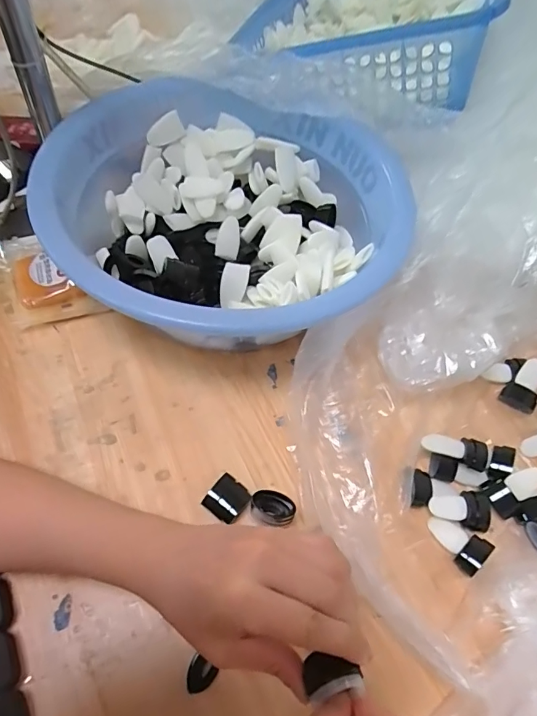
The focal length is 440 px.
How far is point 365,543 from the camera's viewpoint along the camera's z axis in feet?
1.086

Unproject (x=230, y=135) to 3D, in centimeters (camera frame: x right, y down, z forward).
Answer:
(-4.5, -25.2, 53.7)

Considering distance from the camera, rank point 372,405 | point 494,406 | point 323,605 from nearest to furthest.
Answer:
1. point 323,605
2. point 372,405
3. point 494,406

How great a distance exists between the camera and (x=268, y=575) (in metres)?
0.207

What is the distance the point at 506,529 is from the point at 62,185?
1.753 ft

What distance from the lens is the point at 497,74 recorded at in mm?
516

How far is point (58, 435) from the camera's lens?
0.379 meters

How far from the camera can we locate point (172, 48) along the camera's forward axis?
51.4cm

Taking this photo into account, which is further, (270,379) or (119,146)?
(119,146)

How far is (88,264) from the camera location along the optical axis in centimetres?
34.5

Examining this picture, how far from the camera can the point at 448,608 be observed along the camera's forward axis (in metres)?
0.323

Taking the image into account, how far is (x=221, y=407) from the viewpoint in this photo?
41.1cm

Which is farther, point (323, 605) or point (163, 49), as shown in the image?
point (163, 49)

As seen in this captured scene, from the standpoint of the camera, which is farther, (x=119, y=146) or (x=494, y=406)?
(x=119, y=146)

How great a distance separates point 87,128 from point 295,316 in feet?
1.009

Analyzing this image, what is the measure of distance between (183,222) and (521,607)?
1.586 feet

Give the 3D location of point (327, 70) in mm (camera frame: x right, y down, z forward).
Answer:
(62, -305, 513)

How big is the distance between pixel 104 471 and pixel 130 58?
1.522ft

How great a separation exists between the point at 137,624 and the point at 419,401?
31.2cm

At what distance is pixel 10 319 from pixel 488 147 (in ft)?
1.653

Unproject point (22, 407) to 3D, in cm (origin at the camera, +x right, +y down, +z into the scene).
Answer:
(-22.4, 4.8, 39.0)

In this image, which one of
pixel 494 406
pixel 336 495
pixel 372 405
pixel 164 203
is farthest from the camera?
pixel 164 203

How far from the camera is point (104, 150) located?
1.580ft
